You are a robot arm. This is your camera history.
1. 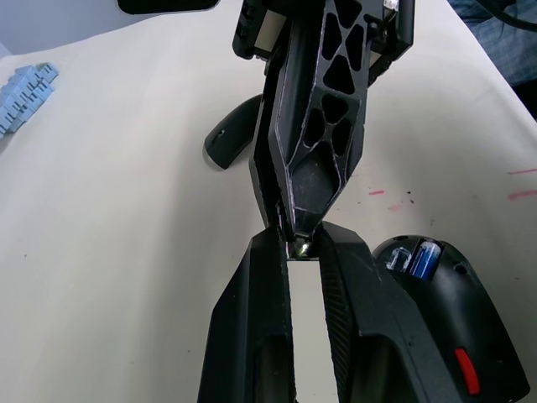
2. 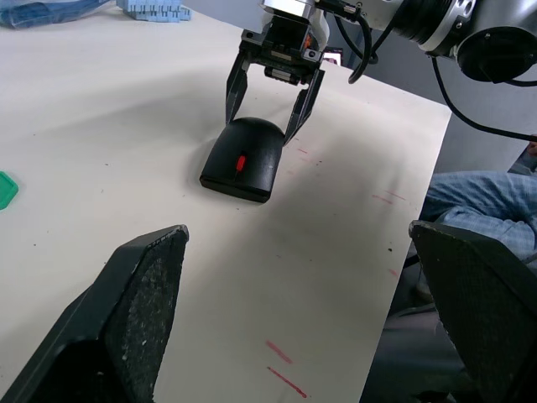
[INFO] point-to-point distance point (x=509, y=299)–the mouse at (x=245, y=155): 23.4 cm
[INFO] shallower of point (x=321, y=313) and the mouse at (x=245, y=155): point (x=321, y=313)
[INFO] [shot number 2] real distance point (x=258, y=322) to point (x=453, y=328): 11.3 cm
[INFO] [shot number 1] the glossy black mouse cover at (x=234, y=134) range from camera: 32.2 cm
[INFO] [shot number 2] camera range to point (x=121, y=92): 37.1 cm
